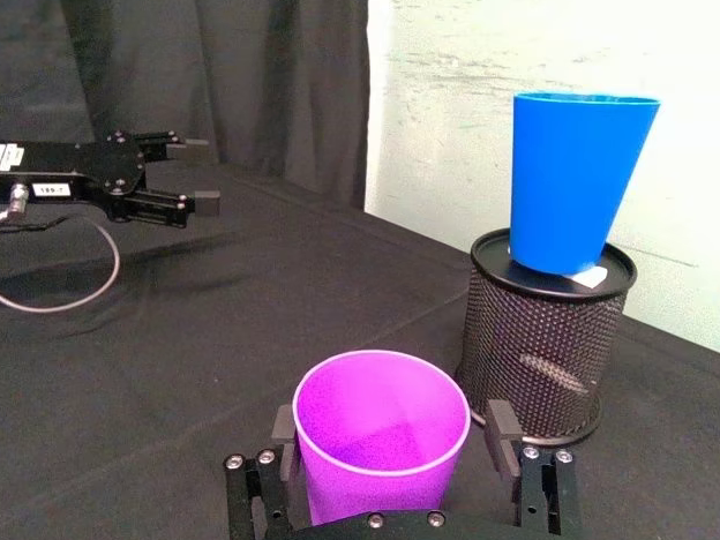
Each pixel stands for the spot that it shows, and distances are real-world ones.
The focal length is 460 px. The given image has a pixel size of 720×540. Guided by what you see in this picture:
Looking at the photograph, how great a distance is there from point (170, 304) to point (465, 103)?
62.3 cm

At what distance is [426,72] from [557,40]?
25.1 centimetres

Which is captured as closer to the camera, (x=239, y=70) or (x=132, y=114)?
(x=132, y=114)

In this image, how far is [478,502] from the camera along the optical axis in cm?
22.1

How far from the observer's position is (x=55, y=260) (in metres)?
0.453

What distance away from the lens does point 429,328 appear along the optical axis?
363mm

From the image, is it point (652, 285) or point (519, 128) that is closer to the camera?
point (519, 128)

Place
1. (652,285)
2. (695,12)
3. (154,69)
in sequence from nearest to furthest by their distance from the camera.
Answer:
1. (695,12)
2. (652,285)
3. (154,69)

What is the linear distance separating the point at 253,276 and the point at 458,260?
213mm

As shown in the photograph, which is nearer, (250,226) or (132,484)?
(132,484)

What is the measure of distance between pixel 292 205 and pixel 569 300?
18.80 inches

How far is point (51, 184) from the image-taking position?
312 mm

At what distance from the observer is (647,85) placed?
22.81 inches

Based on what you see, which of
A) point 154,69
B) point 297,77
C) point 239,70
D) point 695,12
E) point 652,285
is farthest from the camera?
point 297,77

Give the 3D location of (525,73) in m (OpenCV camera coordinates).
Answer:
(0.255, -0.304, 0.696)

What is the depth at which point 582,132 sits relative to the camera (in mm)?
189

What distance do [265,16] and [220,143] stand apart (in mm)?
235

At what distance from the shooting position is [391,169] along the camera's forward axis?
38.24 inches

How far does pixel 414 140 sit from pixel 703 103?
47.5 cm

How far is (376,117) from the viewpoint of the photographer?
0.955m

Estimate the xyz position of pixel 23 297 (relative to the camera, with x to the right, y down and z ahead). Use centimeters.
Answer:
(-28.7, 2.3, 38.4)

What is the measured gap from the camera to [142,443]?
246 mm

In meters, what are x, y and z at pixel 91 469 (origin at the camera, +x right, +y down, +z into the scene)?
(-0.137, 0.102, 0.230)
